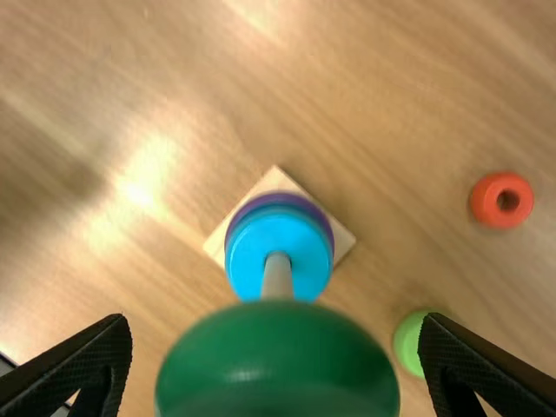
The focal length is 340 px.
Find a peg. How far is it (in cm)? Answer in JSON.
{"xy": [276, 276], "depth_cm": 15.9}
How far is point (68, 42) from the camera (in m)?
0.259
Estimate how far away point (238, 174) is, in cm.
26.7
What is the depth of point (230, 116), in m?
0.263
